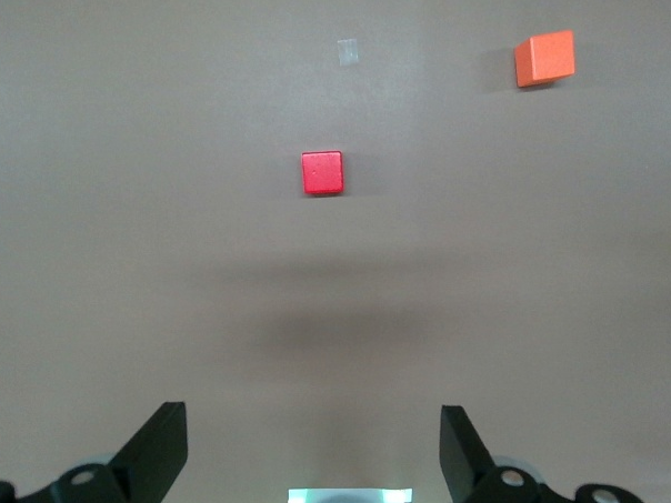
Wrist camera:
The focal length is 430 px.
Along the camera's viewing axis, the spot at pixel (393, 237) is 58.6 cm out.
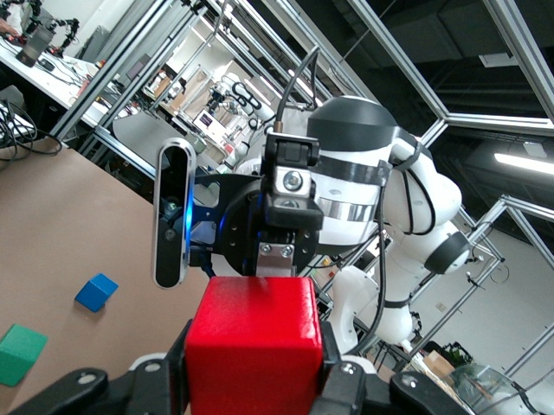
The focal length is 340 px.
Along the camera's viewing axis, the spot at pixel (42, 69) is 212.7 cm out.
